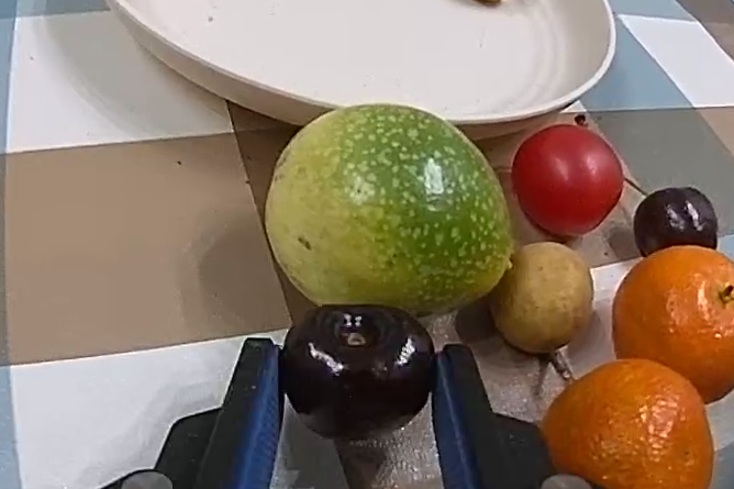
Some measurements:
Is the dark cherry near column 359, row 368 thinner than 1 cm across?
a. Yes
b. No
b
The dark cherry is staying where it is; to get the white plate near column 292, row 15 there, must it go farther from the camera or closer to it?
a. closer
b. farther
a
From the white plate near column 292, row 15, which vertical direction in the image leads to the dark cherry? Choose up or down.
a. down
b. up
a
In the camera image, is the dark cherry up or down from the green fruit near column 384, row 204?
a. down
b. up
a
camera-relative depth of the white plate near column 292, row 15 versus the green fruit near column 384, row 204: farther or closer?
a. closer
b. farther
b
